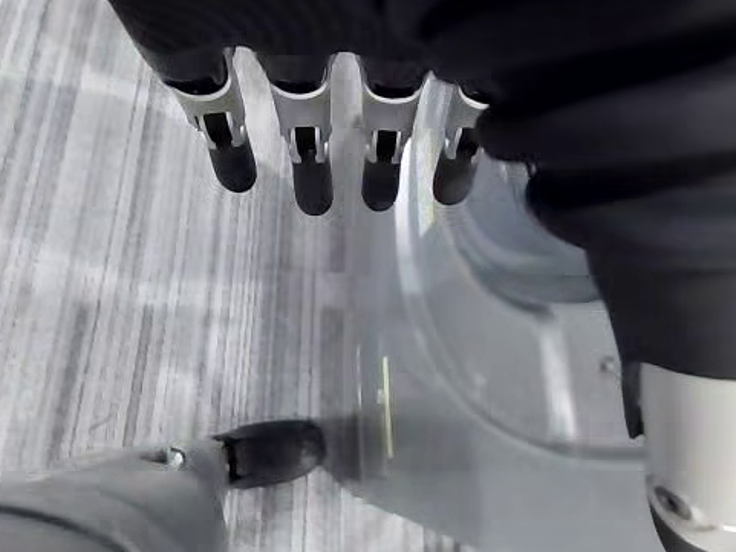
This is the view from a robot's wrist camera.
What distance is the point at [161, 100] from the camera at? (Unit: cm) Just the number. 65.9
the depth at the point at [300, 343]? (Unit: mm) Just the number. 593
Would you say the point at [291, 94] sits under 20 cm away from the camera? Yes.
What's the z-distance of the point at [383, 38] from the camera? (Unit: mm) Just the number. 72
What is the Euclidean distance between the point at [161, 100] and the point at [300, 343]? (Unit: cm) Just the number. 39.0
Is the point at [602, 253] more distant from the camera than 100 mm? No.
